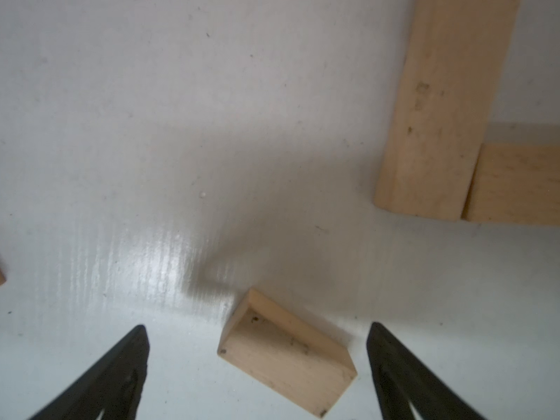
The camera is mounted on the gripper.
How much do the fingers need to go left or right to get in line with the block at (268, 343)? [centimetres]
0.8 centimeters to the right.

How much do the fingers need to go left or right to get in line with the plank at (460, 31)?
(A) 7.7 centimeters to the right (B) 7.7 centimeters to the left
A

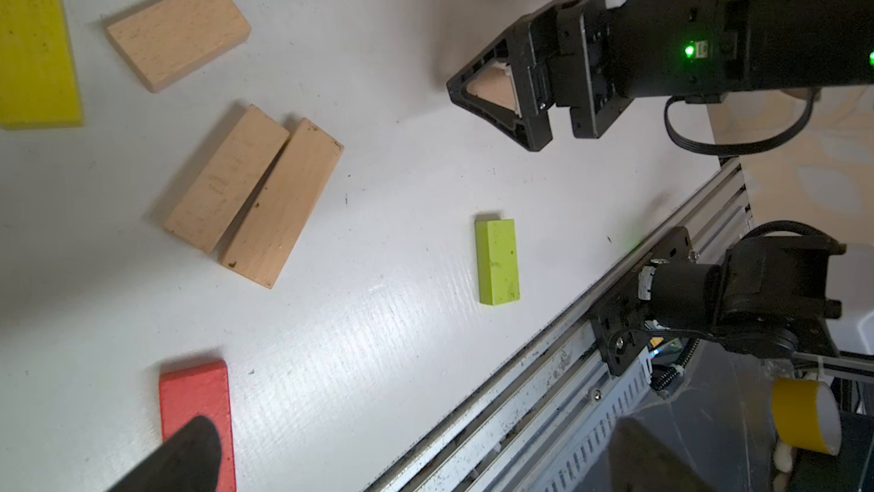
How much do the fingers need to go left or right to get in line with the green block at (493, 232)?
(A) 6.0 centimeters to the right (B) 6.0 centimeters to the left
A

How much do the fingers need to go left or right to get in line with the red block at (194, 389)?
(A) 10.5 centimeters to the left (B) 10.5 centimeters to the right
A

